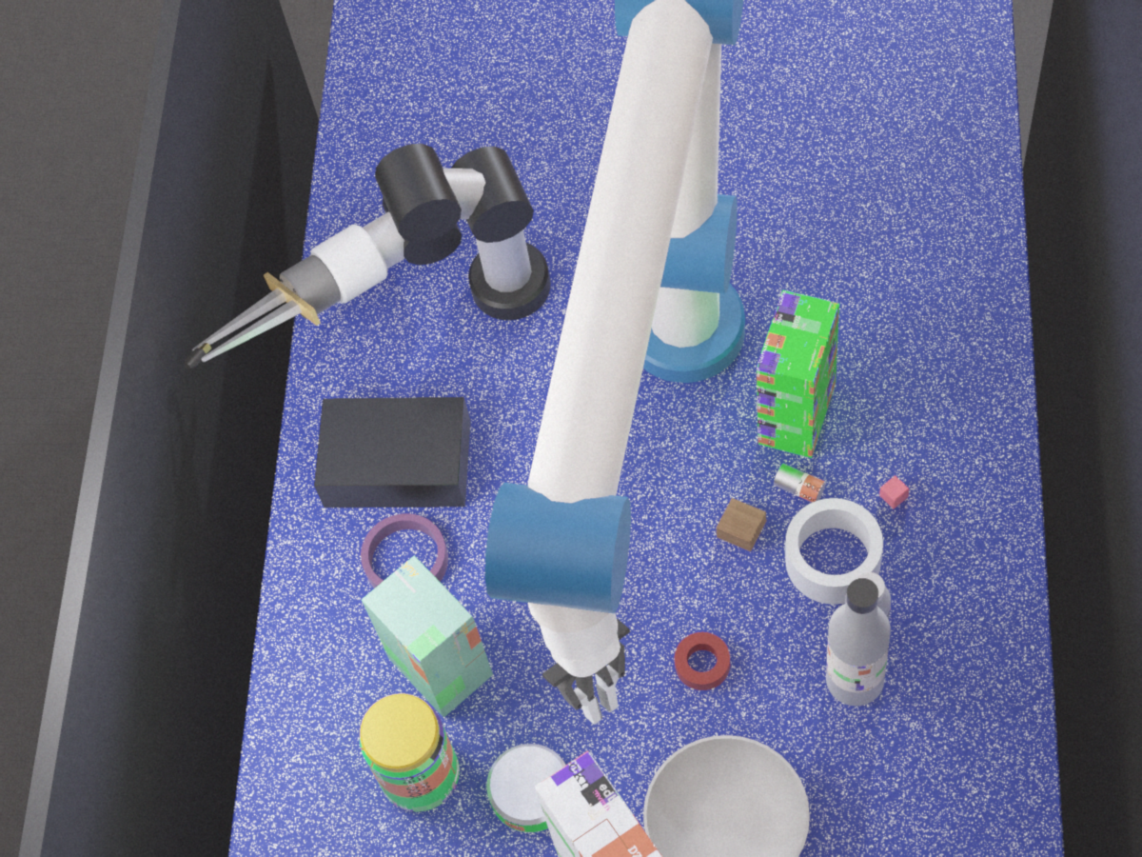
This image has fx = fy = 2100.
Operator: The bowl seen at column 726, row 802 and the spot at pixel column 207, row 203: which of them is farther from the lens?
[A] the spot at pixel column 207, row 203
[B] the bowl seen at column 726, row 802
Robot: [A]
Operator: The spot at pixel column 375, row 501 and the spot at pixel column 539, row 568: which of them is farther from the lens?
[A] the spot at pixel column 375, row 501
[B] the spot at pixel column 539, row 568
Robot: [A]
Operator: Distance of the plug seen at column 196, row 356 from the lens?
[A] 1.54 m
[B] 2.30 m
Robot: [B]
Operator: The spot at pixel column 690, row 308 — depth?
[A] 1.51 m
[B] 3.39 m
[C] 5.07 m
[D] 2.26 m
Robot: [D]
